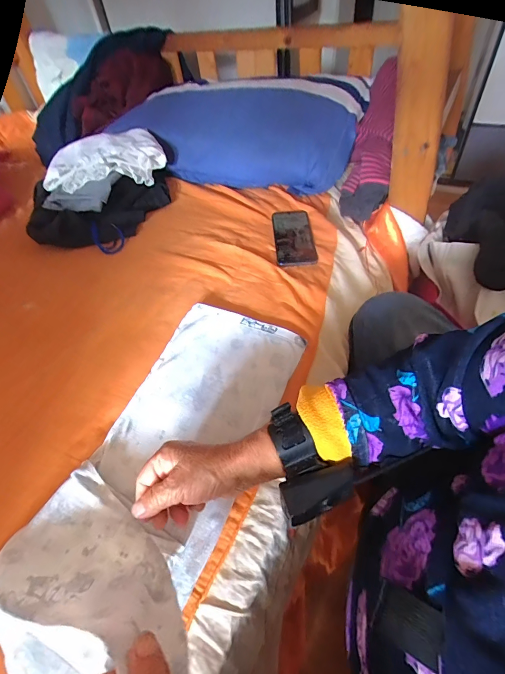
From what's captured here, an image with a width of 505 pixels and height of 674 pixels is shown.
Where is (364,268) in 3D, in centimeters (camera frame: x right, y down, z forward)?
(20.6, -12.6, 63.1)

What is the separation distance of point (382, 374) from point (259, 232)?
0.48 m

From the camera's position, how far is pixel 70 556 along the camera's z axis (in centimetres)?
34.1

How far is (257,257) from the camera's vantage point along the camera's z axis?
2.147 ft

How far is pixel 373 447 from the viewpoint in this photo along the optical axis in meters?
0.32

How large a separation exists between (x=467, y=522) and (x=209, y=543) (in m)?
0.25

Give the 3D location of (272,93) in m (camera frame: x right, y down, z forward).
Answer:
(0.051, -0.611, 0.862)

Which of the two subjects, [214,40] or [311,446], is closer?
[311,446]

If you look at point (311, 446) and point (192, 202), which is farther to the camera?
point (192, 202)

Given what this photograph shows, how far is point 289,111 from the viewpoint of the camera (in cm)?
81.6

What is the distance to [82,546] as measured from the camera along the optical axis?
0.35 metres

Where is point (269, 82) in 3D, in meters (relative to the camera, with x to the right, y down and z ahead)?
(0.043, -0.634, 0.857)

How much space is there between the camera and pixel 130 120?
3.325ft

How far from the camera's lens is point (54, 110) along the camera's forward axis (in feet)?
3.38

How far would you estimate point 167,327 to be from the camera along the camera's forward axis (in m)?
0.56

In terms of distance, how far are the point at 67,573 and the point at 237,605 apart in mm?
164

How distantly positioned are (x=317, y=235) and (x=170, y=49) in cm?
91.9

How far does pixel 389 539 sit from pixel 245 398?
0.771 ft

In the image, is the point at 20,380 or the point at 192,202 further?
the point at 192,202

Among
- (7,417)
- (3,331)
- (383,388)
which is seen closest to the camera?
(383,388)

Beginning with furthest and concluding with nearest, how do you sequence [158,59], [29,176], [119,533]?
[158,59] > [29,176] > [119,533]

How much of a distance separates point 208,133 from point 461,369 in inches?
33.40

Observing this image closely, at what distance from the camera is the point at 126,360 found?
521 millimetres
